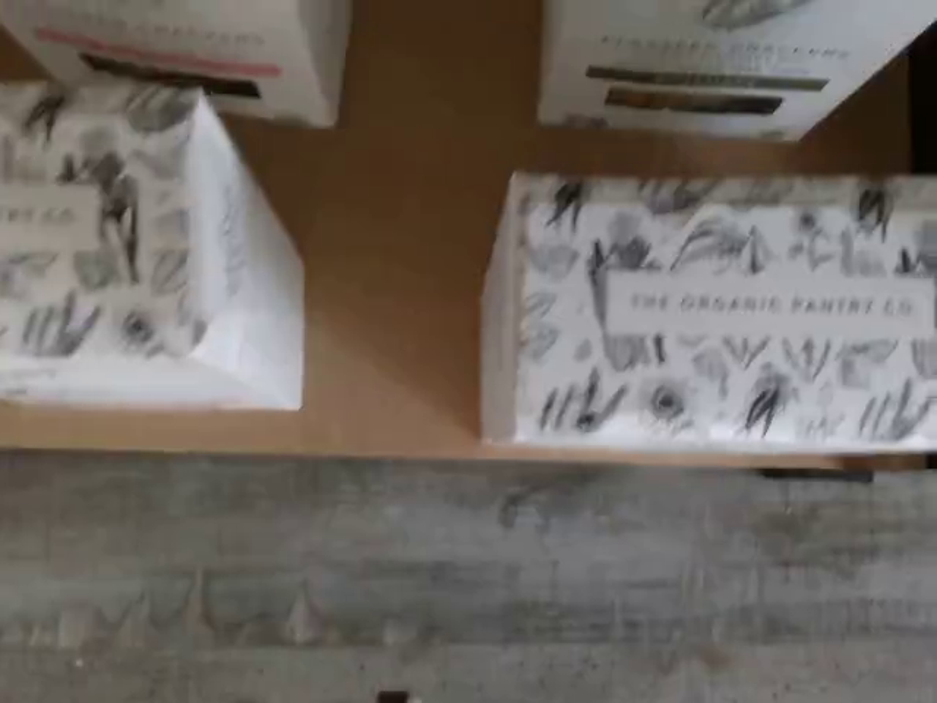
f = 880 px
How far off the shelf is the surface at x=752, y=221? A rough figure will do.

0.19 meters.

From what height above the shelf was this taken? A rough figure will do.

0.39 meters.

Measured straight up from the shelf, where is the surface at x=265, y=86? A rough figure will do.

0.04 meters.

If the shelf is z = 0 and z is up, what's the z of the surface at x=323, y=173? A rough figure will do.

0.00 meters.

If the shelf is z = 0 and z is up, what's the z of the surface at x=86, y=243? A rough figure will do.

0.19 meters.

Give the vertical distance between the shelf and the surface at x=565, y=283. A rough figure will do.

0.19 meters.

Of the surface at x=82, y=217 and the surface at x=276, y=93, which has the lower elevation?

The surface at x=276, y=93.

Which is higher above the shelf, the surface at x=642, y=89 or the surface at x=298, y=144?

The surface at x=642, y=89.

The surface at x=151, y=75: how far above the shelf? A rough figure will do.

0.04 meters.

